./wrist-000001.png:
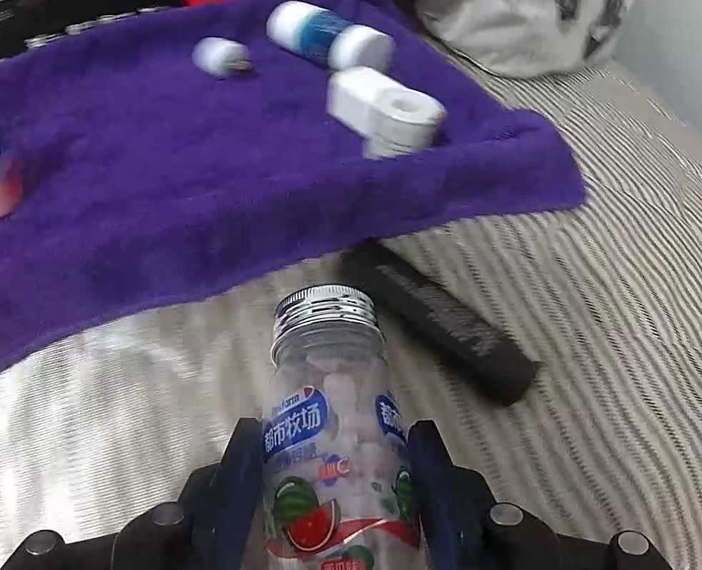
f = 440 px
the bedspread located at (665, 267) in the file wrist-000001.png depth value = 0.198 m
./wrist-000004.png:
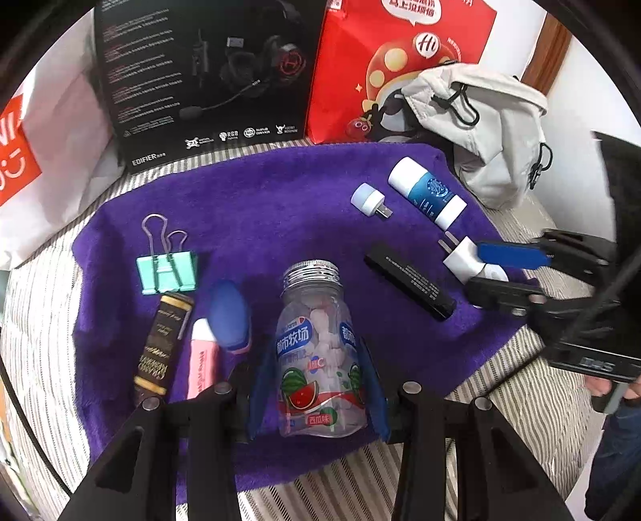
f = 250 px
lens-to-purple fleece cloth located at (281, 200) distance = 0.198 m
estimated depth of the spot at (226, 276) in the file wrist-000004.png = 0.161 m
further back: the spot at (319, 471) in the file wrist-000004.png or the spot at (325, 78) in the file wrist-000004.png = the spot at (325, 78) in the file wrist-000004.png
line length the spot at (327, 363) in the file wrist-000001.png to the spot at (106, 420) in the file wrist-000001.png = 0.078 m
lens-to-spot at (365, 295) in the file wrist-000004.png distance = 0.171 m
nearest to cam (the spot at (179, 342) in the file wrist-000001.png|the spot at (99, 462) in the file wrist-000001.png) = the spot at (99, 462) in the file wrist-000001.png
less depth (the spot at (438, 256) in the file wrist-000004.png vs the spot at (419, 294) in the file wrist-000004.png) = the spot at (419, 294) in the file wrist-000004.png
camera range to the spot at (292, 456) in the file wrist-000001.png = 0.091 m
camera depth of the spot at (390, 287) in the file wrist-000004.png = 0.177 m
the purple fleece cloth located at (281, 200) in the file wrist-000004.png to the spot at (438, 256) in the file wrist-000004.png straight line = 0.145 m
